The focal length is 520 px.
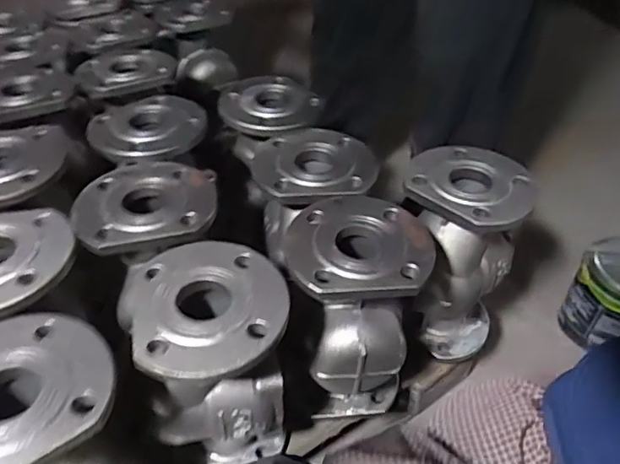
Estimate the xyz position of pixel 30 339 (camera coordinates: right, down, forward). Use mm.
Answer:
(-245, 94, 457)

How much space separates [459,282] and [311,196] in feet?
0.71

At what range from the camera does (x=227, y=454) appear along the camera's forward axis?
0.65 metres

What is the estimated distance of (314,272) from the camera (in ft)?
1.75

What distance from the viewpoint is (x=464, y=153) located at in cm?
68.0

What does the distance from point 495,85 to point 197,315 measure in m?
0.80

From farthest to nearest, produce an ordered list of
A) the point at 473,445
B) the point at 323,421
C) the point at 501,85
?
the point at 501,85
the point at 323,421
the point at 473,445

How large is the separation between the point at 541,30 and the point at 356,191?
1.823 feet

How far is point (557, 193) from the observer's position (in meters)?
1.18

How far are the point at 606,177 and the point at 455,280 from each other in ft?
2.40

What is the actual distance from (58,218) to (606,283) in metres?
0.81

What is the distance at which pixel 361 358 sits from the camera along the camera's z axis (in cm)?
58.1

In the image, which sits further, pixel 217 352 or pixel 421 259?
pixel 421 259

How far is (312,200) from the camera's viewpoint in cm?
62.6

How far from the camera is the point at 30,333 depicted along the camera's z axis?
1.509ft

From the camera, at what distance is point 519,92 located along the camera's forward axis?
3.521 ft

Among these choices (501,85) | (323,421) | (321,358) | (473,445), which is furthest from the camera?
(501,85)

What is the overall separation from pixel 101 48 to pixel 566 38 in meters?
0.85

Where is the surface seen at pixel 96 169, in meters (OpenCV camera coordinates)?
(-0.349, -0.103, 0.852)

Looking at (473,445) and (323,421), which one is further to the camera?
(323,421)

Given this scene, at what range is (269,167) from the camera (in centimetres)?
64.3

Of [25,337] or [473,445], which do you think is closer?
[473,445]

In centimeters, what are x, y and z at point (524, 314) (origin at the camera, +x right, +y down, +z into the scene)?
(43.1, 16.6, 105.0)
